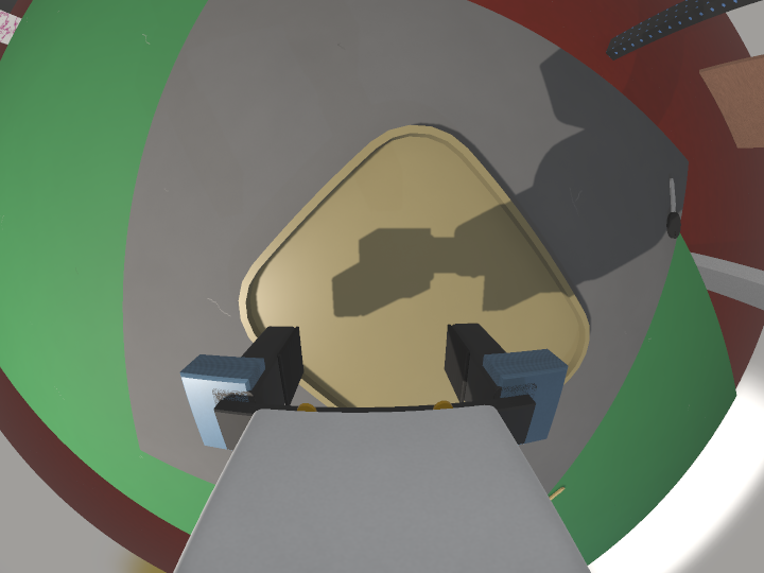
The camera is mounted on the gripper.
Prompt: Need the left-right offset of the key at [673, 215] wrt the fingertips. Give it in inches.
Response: right: 9.9 in

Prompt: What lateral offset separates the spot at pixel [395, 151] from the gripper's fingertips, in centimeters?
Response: right: 1.2 cm

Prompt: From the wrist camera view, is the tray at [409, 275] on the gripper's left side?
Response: nope

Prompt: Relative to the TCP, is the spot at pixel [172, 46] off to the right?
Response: nope

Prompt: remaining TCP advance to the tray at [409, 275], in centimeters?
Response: 4.1 cm

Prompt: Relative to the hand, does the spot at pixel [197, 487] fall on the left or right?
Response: left

